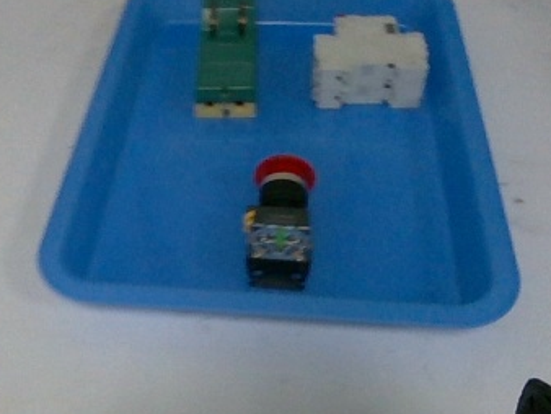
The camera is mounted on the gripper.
Tell me the distance between the white block at (369,67) and the spot at pixel (511,5). Say it as you would aloud.
eighteen centimetres
What's the camera-distance offset of the green-topped switch block at (227,64) beyond the blue tray at (105,245)? Say it as you would aloud.
nine centimetres
Could you estimate how far the white block at (369,67) is from the camera? Say it as you would aloud.
forty-eight centimetres
If I'm looking through this camera, how far away is the button at (284,217)? Say it as you would aloud.
thirty-eight centimetres
Depth to the spot at pixel (501,167), please. Say it as you would aloud.
forty-six centimetres
